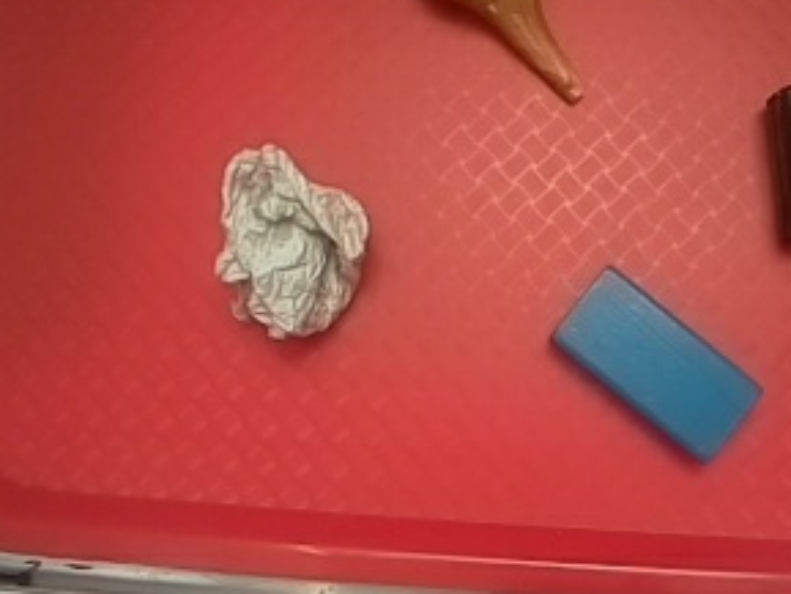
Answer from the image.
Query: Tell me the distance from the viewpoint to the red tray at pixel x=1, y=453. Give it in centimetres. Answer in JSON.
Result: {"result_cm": 29.4}
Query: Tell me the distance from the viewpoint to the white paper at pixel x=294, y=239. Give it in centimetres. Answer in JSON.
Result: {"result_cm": 25.8}
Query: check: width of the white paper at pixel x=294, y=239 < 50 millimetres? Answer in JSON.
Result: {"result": true}
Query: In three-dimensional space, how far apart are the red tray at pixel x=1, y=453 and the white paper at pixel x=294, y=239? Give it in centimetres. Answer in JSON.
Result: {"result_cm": 13.2}
